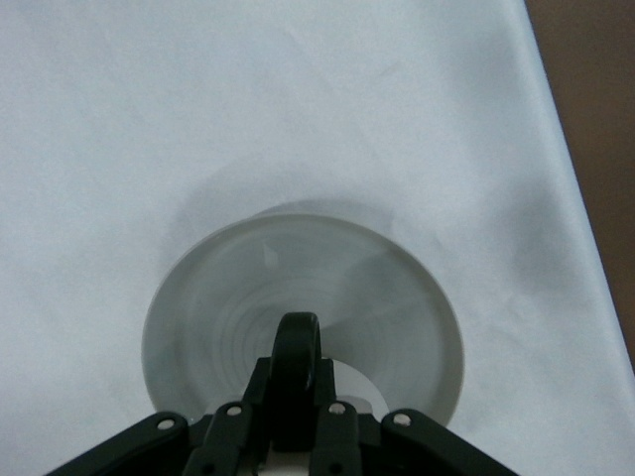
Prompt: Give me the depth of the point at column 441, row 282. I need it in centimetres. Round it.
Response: Roughly 22 centimetres

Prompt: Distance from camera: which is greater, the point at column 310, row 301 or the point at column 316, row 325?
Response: The point at column 310, row 301

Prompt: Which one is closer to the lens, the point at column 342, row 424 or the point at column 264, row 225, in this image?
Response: The point at column 342, row 424

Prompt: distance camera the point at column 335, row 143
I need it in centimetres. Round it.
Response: Roughly 21 centimetres

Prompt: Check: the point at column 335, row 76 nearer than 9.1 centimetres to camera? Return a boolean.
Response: False

